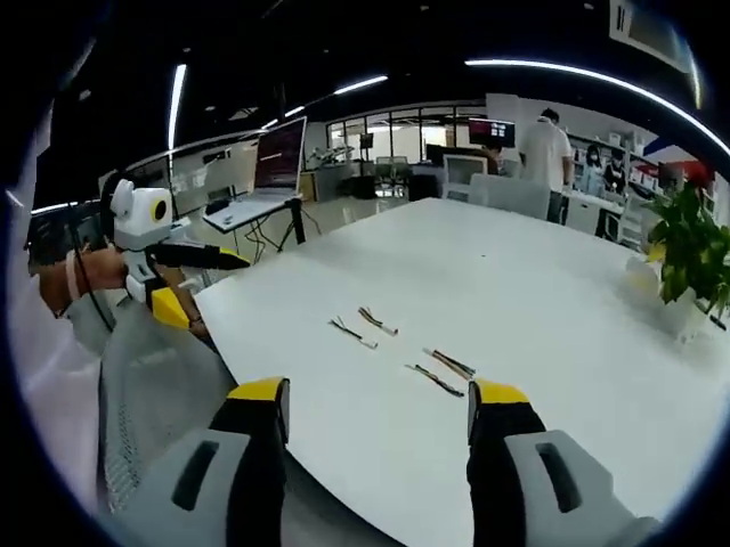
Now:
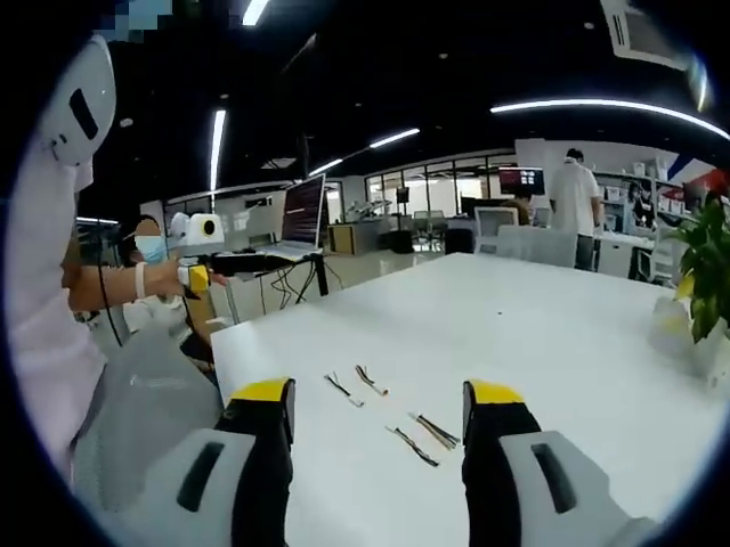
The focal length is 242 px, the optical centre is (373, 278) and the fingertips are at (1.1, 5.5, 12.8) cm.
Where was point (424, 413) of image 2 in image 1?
[438, 348]
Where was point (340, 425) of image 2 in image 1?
[352, 367]
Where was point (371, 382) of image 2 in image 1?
[379, 323]
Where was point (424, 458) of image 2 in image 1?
[449, 390]
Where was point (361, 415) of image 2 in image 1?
[373, 355]
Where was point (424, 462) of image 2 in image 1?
[449, 393]
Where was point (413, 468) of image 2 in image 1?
[434, 401]
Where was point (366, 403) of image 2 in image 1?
[379, 344]
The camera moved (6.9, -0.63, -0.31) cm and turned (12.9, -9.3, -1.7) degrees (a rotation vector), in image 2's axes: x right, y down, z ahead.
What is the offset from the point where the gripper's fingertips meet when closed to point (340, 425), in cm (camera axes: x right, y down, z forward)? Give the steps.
Same point in image 1: (352, 367)
Lens distortion: too large to triangulate
Estimated depth ≈ 27.3 cm
Right of the camera ≈ -4.3 cm
Down from the camera ≈ 19.4 cm
From the fingertips = (right, down, depth) - fingertips = (-4.3, 19.4, 27.3) - (1.1, 5.5, 12.8) = (-5.4, 13.9, 14.5) cm
Between the fingers? no
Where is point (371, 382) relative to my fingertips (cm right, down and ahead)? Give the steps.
Same point in image 1: (379, 323)
Lens distortion: small
With the camera's turn undone = (379, 323) rotated by (-12.9, 9.3, 1.7) degrees = (419, 385)
Parallax in x = 419 - 371 = 48 px
Pixels from centre = 419 - 373 = 46 px
Depth = (focal length * move right - pixels from centre * move ahead) / parallax = (242 * 6.9 - 46 * (-0.31)) / 48 = (1669.8 - (-14.26)) / 48 = 1684.06 / 48 = 35.1 cm
Right of the camera ≈ -0.3 cm
Down from the camera ≈ 16.2 cm
From the fingertips = (right, down, depth) - fingertips = (-0.3, 16.2, 35.1) - (1.1, 5.5, 12.8) = (-1.4, 10.7, 22.3) cm
Between the fingers? no
